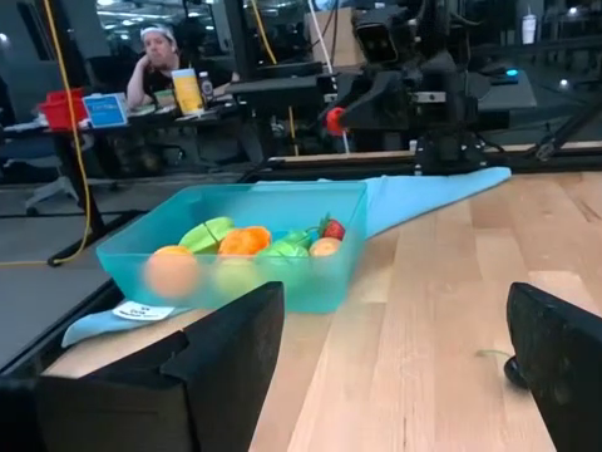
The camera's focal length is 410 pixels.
Question: How far is the red strawberry displaced sideways from the gripper fingers? Answer in centimetres.
Answer: Looks like 4.8 centimetres to the left.

Question: Estimate the distance between the camera and the red strawberry. Answer in centimetres.
Answer: Around 48.3 centimetres.

